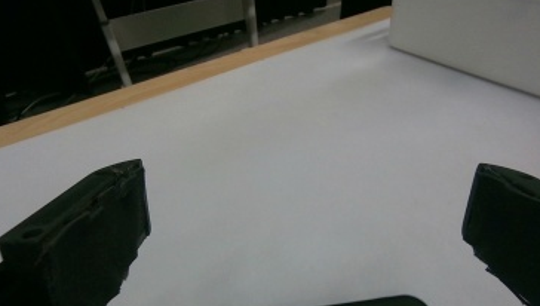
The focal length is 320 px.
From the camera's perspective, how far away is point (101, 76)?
73.85 inches

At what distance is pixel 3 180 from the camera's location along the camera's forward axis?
29.2 cm

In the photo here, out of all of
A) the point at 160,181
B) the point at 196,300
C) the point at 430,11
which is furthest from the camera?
the point at 430,11

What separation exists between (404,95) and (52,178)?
0.367m

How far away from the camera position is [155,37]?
1656 millimetres

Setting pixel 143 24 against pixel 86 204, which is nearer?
pixel 86 204

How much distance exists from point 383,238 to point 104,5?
1833mm

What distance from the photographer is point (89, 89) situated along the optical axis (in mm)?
1553

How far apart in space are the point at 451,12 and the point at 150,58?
2.036 meters

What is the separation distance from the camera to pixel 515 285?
74mm

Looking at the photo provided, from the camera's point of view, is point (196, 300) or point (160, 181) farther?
point (160, 181)

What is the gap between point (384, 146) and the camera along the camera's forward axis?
0.977 ft

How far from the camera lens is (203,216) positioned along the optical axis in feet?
0.808

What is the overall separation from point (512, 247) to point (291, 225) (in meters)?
0.168

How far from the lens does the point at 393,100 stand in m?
0.360

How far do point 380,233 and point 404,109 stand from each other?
0.173 m

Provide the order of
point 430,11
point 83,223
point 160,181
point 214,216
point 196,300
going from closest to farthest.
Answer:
point 83,223
point 196,300
point 214,216
point 160,181
point 430,11

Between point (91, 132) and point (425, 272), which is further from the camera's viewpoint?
point (91, 132)

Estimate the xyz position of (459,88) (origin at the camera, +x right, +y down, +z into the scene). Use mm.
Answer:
(219, -75, 369)

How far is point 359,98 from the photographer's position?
36.6 cm

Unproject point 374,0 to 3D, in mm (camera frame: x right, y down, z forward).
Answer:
(463, -672, 1429)

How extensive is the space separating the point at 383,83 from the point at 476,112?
0.347 feet

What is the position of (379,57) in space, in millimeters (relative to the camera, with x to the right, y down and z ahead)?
(152, -133, 448)
